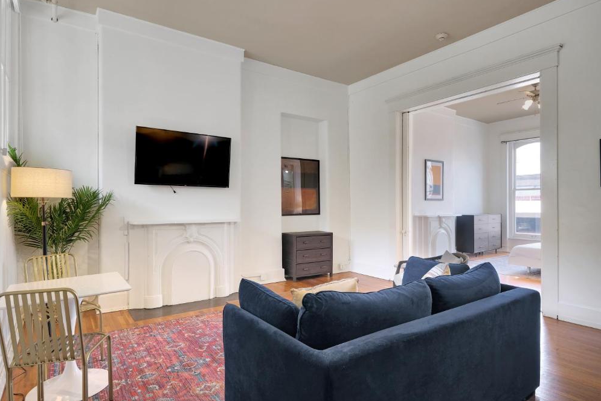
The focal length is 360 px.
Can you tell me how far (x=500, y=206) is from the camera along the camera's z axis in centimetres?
850

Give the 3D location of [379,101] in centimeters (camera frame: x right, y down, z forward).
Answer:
(122, -153, 564)

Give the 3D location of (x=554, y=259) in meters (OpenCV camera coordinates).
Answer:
(2.58, 0.60, 3.67)

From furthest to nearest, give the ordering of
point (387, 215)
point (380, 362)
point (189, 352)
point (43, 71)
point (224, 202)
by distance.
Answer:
point (387, 215) > point (224, 202) > point (43, 71) > point (189, 352) > point (380, 362)

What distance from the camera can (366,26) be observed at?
4.16m

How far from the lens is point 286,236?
5.53 metres

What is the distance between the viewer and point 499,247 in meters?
8.16

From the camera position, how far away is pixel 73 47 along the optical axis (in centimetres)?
388

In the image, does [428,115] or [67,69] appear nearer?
[67,69]

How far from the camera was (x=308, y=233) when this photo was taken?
564cm

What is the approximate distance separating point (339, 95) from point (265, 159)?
1.86 meters

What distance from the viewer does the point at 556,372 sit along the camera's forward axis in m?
2.54

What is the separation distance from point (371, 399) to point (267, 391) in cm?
46

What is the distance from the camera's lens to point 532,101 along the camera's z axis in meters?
5.39

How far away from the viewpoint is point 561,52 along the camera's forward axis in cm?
360

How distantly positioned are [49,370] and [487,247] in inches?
305

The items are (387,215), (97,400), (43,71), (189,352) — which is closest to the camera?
(97,400)

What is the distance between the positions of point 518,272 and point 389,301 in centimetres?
556

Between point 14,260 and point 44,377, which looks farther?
point 14,260

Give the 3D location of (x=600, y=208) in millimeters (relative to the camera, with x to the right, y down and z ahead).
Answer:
(2794, 76, 3366)

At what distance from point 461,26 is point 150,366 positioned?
180 inches

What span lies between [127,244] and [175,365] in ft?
5.98

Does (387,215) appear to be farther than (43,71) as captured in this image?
Yes
